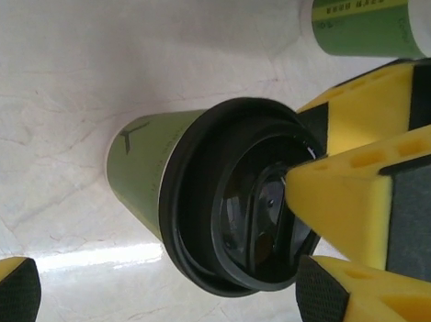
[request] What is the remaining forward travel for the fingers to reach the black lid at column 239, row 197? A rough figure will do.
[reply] about 5 cm
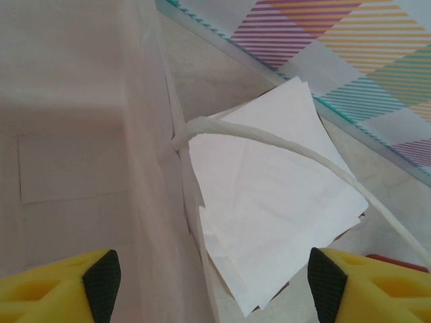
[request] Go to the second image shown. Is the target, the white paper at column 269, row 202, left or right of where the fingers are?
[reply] right
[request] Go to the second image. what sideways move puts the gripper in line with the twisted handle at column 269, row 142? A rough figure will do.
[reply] right by 7 cm
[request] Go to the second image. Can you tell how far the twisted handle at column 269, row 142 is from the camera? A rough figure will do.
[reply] about 31 cm
